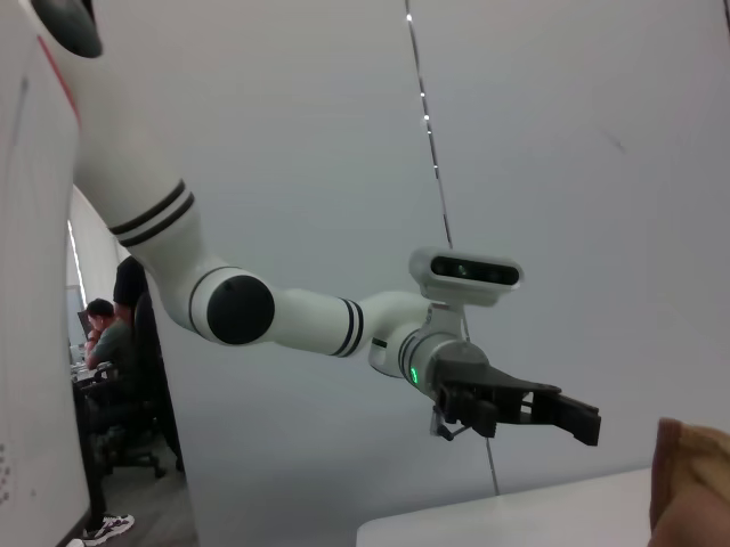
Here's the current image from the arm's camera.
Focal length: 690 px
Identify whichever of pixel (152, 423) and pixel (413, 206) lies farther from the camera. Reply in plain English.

Pixel (152, 423), by depth.

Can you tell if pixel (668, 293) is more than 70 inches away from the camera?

nope

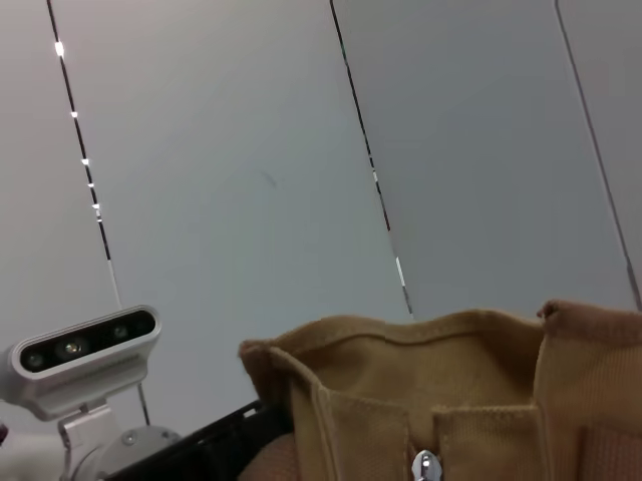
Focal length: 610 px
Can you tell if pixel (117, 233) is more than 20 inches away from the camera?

yep

